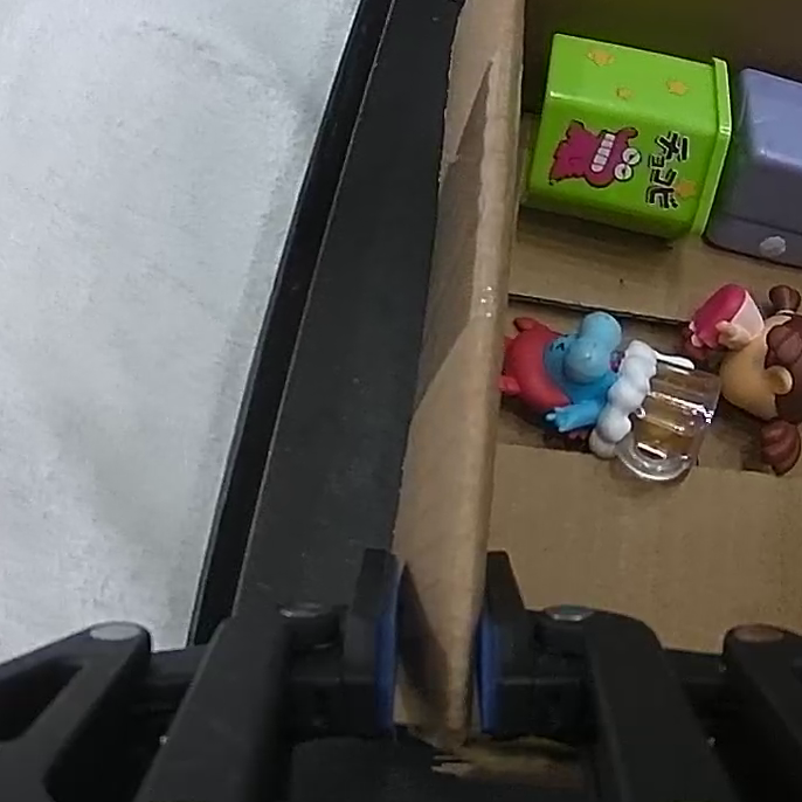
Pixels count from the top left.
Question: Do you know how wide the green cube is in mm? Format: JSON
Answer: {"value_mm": 47}

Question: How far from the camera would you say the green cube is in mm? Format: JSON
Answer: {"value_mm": 204}

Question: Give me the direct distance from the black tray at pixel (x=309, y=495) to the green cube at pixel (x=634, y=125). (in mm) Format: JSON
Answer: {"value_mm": 121}

